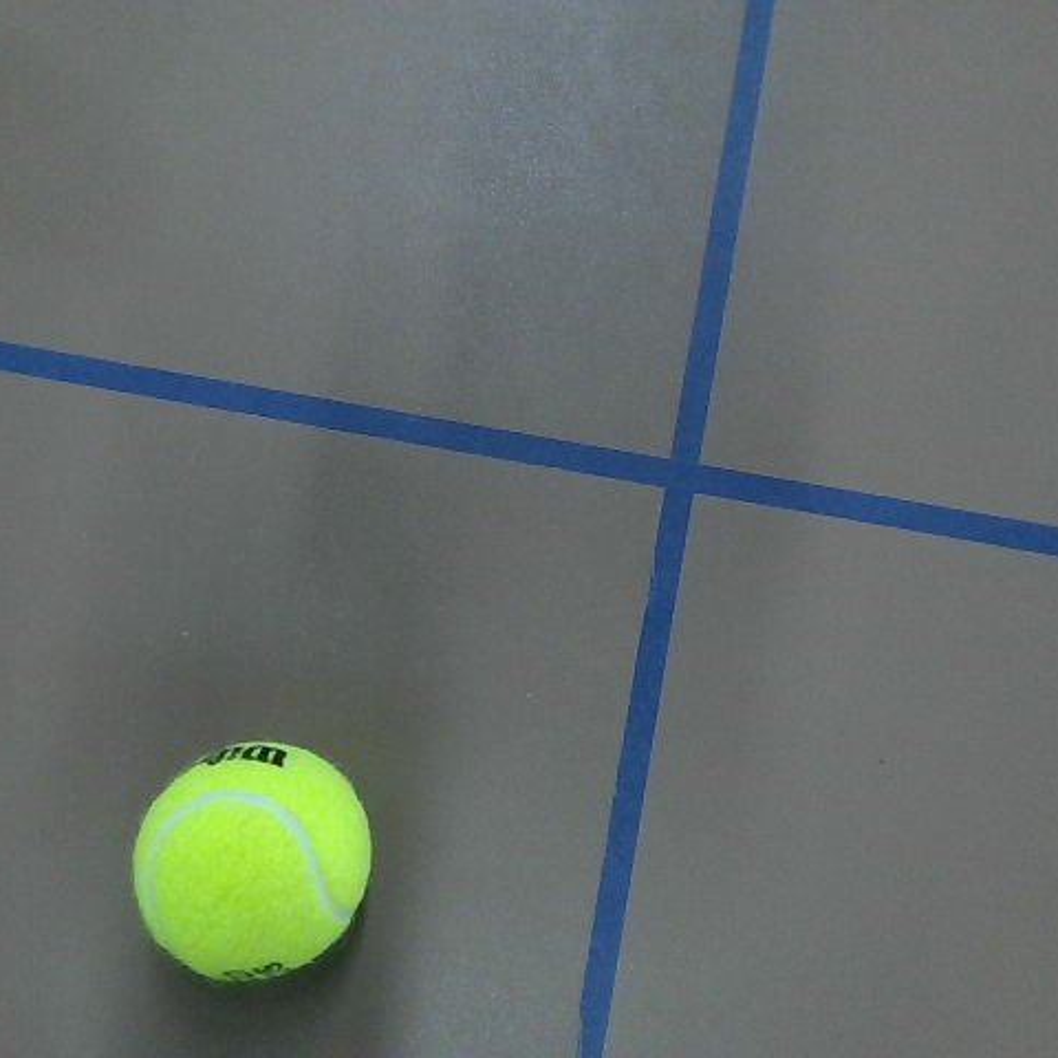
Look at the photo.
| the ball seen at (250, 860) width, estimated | 6.7 cm |
